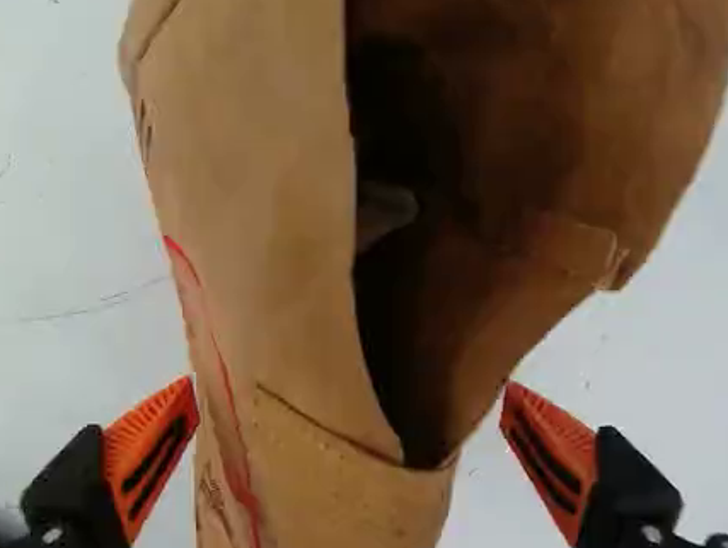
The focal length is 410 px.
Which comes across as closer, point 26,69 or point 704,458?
point 26,69

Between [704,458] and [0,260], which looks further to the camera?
[704,458]

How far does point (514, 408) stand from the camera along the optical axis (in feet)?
0.554

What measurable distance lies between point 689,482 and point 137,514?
0.609 metres

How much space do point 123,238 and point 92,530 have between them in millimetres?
306

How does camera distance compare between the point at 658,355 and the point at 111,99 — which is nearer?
the point at 111,99

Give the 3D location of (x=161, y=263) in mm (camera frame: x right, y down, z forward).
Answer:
(-185, -9, 365)

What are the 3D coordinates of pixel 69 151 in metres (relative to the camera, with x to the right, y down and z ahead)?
(-0.244, -0.101, 0.334)

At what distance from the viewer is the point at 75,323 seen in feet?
1.223

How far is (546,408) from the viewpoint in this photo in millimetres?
153

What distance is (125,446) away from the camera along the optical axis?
126mm

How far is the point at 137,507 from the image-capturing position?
0.125 m

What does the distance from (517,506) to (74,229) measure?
0.556 metres

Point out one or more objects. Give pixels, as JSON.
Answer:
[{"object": "bag", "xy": [282, 291]}]

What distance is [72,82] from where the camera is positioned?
321mm

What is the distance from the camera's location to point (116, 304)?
371 millimetres

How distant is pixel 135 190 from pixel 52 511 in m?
0.305

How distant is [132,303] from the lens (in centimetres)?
37.2
